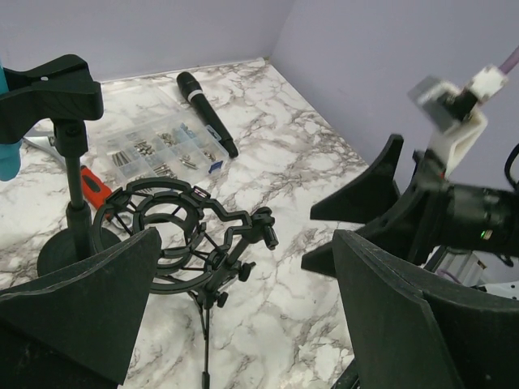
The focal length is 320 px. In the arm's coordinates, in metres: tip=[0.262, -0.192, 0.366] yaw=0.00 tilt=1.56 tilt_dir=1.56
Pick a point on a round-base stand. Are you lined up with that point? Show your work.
Round-base stand: pixel (57, 255)
Spot straight below the gripper: (154, 373)
Gap right in the image: about -0.156 m
Gap up in the image: about 0.127 m
Image right, in the arm's axes = (cos(yaw), sin(yaw)) = (cos(0.00), sin(0.00)) = (1.000, 0.000)
Image up, in the arm's axes = (-sin(yaw), cos(yaw)) = (0.000, 1.000)
Move = gap right * image right + gap up * image up = -0.156 * (1.000, 0.000) + 0.127 * (0.000, 1.000) = (-0.156, 0.127) m
New position = tip + move = (0.262, -0.192) + (-0.156, 0.127) = (0.106, -0.065) m
Distance to move = sqrt((-0.156)^2 + 0.127^2) = 0.201 m
Lined up (within 0.02 m)? 0.201 >= 0.02, so no
